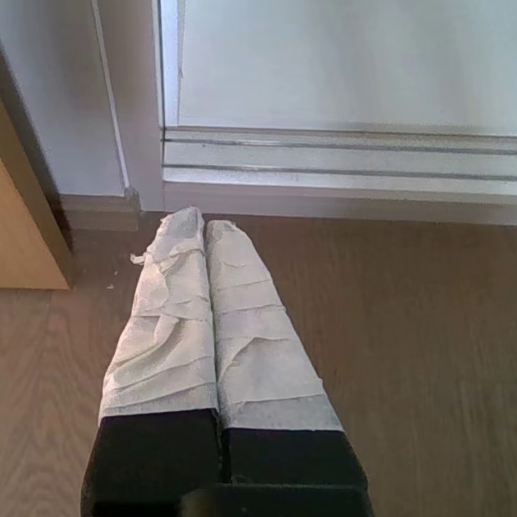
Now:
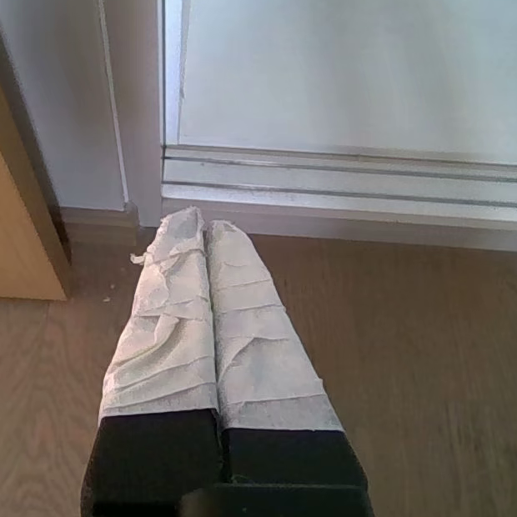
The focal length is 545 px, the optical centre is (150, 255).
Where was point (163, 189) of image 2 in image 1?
[164, 173]
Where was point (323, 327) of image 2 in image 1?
[330, 309]
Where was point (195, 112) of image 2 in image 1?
[195, 91]
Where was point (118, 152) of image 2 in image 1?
[116, 137]
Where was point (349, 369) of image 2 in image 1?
[358, 351]
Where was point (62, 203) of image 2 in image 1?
[61, 190]
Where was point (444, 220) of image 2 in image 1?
[454, 196]
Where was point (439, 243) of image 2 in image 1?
[449, 220]
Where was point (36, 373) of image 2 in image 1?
[41, 364]
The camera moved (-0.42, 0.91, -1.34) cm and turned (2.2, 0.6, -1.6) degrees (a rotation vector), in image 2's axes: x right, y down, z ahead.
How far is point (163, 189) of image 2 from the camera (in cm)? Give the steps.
In image 1: (164, 173)
Lens distortion: small
Corrected for the turn = (164, 173) rotated by (-2.2, -0.6, 1.6) degrees = (160, 195)
Shift in y = 195 − 189 = 6 px, too small to triangulate
Estimated depth ≈ 76.3 cm
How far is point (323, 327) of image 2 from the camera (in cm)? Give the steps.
In image 1: (330, 309)
Lens distortion: small
Corrected for the turn = (330, 309) rotated by (-2.2, -0.6, 1.6) degrees = (323, 335)
Shift in y = 335 − 327 = 8 px, too small to triangulate
Estimated depth ≈ 74.1 cm
